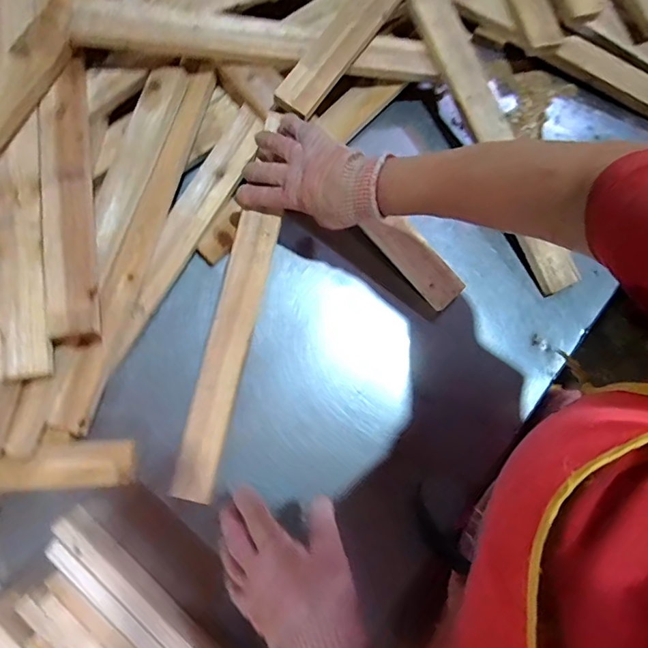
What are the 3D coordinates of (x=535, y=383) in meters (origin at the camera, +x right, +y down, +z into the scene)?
(0.285, 0.080, 0.590)

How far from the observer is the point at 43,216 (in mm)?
504

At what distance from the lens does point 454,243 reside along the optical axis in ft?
2.118

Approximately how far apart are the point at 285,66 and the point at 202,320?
35.9 cm

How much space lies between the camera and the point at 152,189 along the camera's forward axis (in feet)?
1.871

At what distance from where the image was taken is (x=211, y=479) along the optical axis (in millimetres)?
537

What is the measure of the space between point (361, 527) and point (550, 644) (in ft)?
1.272

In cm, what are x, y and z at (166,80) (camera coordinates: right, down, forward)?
(-20.6, -31.8, 57.3)

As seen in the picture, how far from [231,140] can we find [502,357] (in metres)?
0.472

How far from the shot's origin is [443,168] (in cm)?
39.3

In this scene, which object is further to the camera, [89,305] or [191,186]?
[191,186]

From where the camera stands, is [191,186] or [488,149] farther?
[191,186]

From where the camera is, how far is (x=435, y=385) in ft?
1.939

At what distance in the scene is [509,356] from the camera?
596 millimetres

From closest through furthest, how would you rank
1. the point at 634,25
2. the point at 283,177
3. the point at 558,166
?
1. the point at 558,166
2. the point at 283,177
3. the point at 634,25

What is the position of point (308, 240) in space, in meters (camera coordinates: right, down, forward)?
(-0.022, -0.120, 0.632)

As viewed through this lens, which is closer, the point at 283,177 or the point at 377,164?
the point at 377,164

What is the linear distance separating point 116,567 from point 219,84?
0.630 meters

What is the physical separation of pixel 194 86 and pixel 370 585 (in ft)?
2.235

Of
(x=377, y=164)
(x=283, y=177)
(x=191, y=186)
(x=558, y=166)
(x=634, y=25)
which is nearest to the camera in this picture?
(x=558, y=166)

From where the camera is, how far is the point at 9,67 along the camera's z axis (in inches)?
20.30

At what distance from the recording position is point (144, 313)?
1.854 feet

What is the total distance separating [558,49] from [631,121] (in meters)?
0.166
